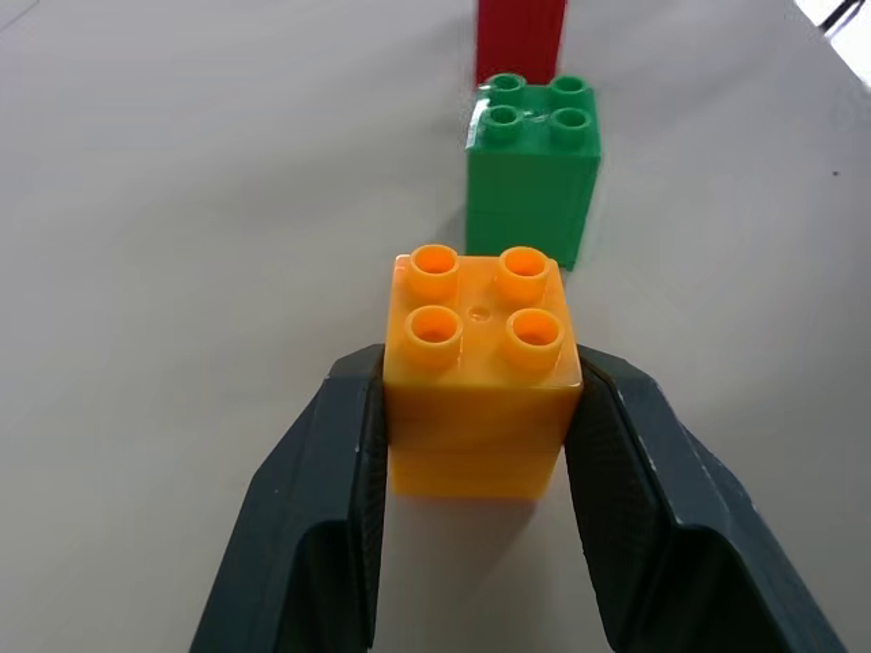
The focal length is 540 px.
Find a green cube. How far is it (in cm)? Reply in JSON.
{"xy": [534, 165], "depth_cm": 12.9}
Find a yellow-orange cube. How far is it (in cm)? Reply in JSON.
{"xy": [475, 369], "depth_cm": 8.3}
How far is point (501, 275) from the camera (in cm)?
9.2
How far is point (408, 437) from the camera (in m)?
0.09
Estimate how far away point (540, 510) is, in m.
0.10
